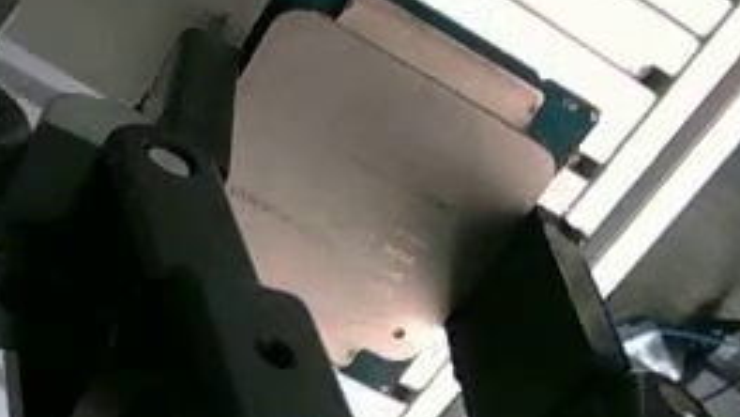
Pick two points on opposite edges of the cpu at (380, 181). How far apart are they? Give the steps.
Physical span: about 3.9 cm
Endpoints: (238, 92), (486, 248)
Span in pixels = sqrt((486 - 238)^2 + (248 - 92)^2) = 293 px
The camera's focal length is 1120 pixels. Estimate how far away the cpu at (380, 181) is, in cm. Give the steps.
Distance from the camera = focal length * physical span / span in pixels = 1120 * 3.9 / 293 = 14.9 cm
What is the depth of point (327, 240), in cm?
14.7
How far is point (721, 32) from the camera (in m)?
0.381
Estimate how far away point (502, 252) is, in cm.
14.9
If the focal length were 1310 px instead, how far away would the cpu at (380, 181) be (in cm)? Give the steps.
Distance from the camera = focal length * physical span / span in pixels = 1310 * 3.9 / 293 = 17.4 cm
